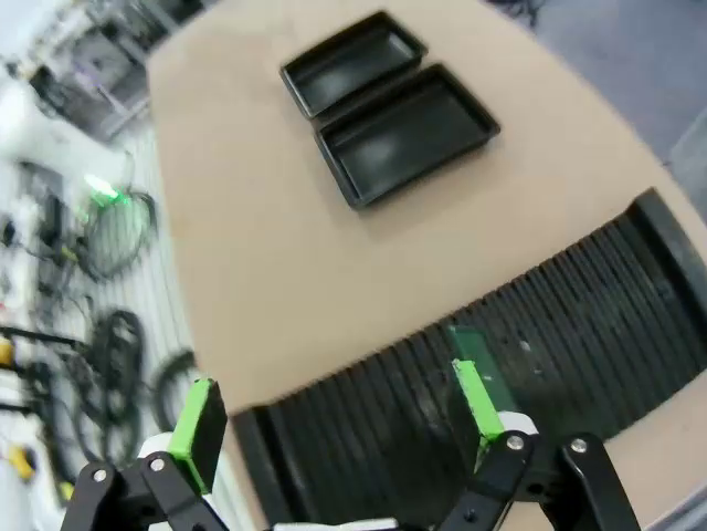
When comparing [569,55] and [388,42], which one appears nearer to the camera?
[388,42]

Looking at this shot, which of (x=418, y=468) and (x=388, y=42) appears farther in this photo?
(x=388, y=42)

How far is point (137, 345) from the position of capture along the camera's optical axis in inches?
26.05

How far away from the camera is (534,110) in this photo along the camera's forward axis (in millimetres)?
417

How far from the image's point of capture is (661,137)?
45.72 inches

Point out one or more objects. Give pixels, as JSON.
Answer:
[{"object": "BCB", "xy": [473, 345]}]

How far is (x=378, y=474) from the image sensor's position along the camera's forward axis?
0.336 metres

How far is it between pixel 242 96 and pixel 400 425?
21.49 inches

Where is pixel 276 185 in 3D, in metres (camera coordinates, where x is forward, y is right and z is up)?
(0.503, -0.103, 0.115)

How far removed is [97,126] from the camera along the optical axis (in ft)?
8.077

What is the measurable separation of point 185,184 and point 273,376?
1.115ft

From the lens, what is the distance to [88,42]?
2.158m

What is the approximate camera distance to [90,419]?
2.136ft

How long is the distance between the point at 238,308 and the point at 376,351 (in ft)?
0.610

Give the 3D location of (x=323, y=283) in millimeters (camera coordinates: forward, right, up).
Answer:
(436, -36, -11)

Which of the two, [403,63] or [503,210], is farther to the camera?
[403,63]

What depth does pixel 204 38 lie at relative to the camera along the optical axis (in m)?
0.719

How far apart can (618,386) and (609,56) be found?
1745 mm
